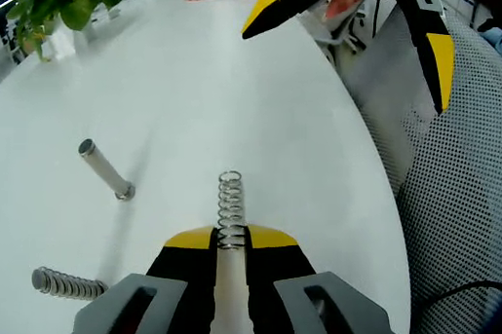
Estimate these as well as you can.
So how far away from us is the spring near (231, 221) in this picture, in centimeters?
12
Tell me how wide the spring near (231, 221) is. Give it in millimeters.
16
